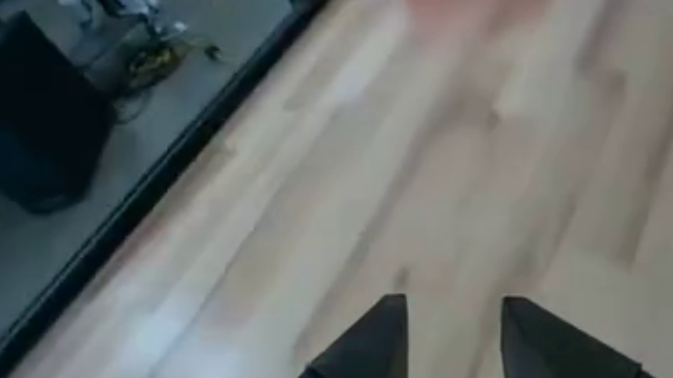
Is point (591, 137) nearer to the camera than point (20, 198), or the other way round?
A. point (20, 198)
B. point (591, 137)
B
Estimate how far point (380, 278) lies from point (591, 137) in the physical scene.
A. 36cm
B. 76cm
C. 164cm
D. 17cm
D
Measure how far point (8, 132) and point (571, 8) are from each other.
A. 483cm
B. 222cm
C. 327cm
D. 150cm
B
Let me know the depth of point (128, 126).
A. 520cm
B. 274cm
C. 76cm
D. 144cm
B
